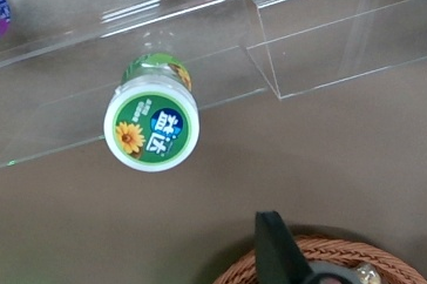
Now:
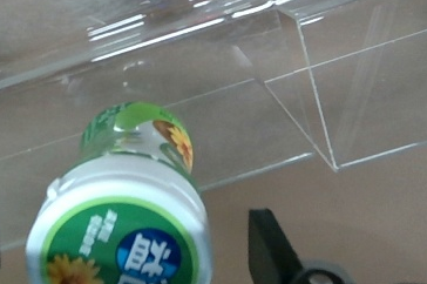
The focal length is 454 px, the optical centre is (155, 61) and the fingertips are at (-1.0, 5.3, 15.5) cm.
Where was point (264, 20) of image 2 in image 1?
[236, 4]
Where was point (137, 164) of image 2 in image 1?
[160, 78]
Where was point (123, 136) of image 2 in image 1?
[151, 68]
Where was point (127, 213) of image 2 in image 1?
[156, 100]
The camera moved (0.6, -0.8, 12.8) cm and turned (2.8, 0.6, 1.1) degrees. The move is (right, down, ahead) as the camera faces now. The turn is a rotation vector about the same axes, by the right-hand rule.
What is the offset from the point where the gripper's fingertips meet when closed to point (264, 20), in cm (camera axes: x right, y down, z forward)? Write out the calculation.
In image 1: (236, 4)
Lens distortion: small
With the camera's turn undone = (236, 4) rotated by (-2.8, -0.6, -1.1) degrees = (230, 25)
Disparity in x = 230 - 264 = -34 px
Pixels from centre = 230 - 155 = 75 px
Depth = (focal length * move right - pixels from centre * move ahead) / disparity = (454 * 0.6 - 75 * 12.8) / (-34) = (272.4 - 960) / (-34) = -687.6 / (-34) = 20.2 cm
Right of the camera = (x - centre x) * depth / focal length = (264 - 155) * 20.2 / 454 = 4.8 cm
Down from the camera = (y - centre y) * depth / focal length = (20 - 61) * 20.2 / 454 = -1.8 cm
From the fingertips = (right, down, depth) - fingertips = (4.8, -1.8, 20.2) - (-1.0, 5.3, 15.5) = (5.8, -7.1, 4.7) cm
If I closed now, would that point be between the fingertips? no
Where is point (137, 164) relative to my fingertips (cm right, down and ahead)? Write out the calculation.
In image 1: (160, 78)
Lens distortion: small
With the camera's turn undone = (160, 78) rotated by (-2.8, -0.6, -1.1) degrees = (156, 100)
Disparity in y = 100 - 164 = -64 px
Pixels from centre = 100 - 61 = 39 px
Depth = (focal length * move down - pixels from centre * move ahead) / disparity = (454 * (-0.8) - 39 * 12.8) / (-64) = (-363.2 - 499.2) / (-64) = -862.4 / (-64) = 13.5 cm
Right of the camera = (x - centre x) * depth / focal length = (137 - 155) * 13.5 / 454 = -0.5 cm
Down from the camera = (y - centre y) * depth / focal length = (164 - 61) * 13.5 / 454 = 3.1 cm
From the fingertips = (right, down, depth) - fingertips = (-0.5, 3.1, 13.5) - (-1.0, 5.3, 15.5) = (0.5, -2.2, -2.0) cm
If I closed now, would that point be between the fingertips? no
